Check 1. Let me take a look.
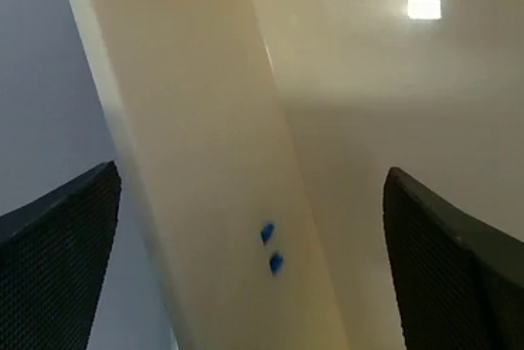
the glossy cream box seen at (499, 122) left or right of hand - right
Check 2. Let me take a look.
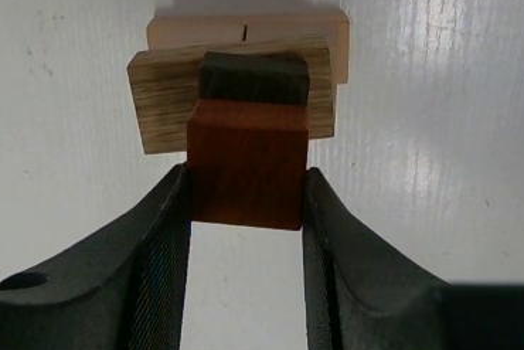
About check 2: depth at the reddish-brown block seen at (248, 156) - 5.5 inches
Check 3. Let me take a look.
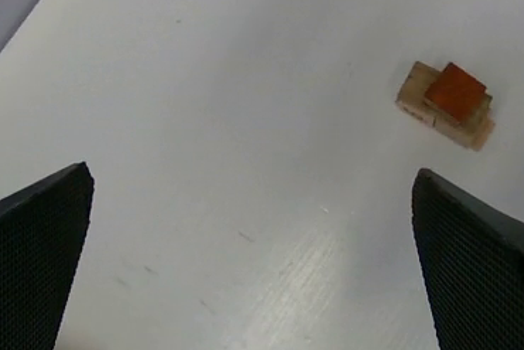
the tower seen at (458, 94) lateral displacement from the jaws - 5.0 inches to the right
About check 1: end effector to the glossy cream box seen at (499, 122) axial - 0.4 inches
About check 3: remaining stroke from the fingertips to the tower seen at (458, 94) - 6.3 inches
